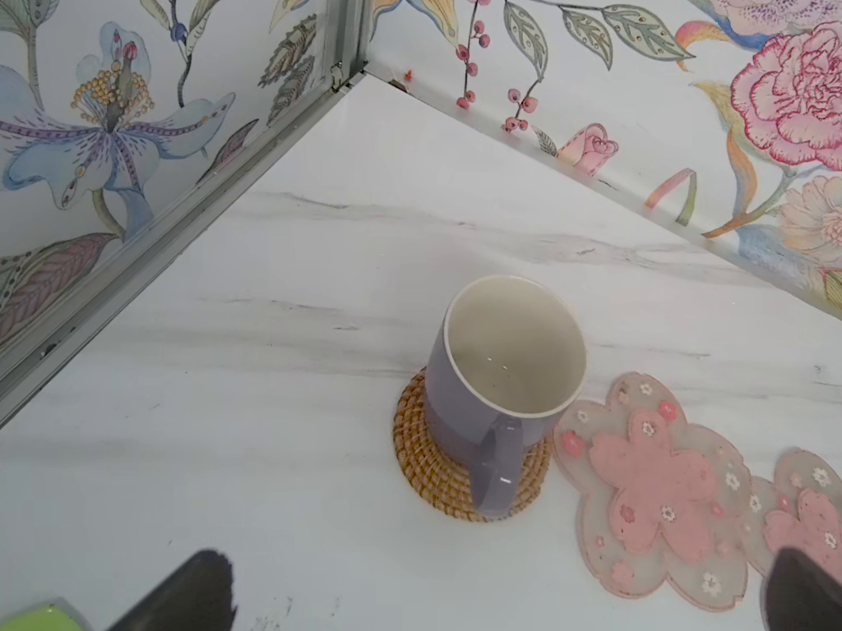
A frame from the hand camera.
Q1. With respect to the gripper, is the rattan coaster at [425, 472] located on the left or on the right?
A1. Left, as far as I can tell.

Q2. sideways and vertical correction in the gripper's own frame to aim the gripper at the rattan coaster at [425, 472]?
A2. Go 0.042 m left and 0.170 m down.

